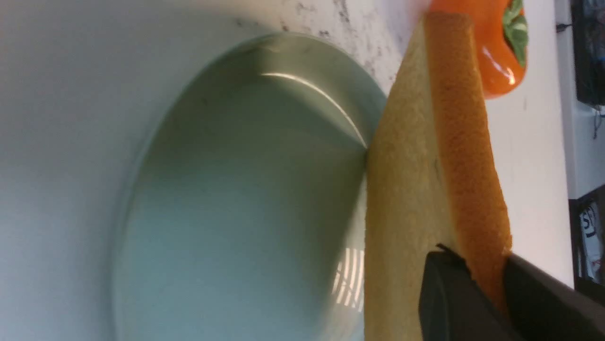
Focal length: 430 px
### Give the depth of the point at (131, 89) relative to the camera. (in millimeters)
141 mm

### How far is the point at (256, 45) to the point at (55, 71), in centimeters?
7.8 cm

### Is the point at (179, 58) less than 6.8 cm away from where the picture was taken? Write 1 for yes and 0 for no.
0

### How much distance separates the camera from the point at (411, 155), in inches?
5.6 in

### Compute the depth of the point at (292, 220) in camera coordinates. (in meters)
0.193 m

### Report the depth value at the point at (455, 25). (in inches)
5.1 in

